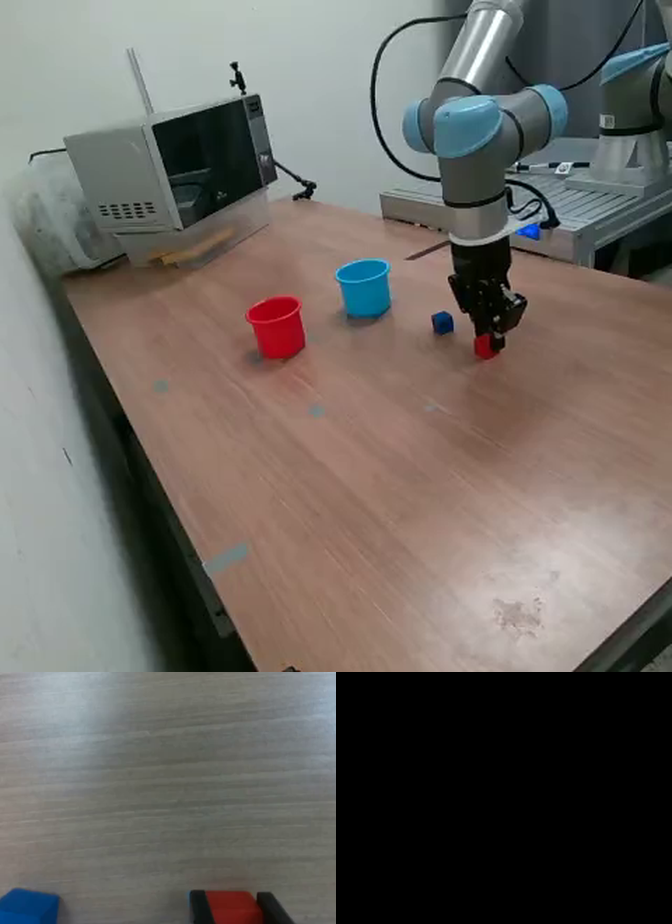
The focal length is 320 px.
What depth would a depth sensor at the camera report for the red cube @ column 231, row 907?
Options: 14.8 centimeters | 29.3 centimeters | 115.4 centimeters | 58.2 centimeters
14.8 centimeters
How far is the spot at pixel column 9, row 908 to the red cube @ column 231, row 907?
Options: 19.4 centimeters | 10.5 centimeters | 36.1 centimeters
10.5 centimeters
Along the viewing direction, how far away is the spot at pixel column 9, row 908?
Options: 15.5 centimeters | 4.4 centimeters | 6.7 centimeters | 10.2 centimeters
15.5 centimeters
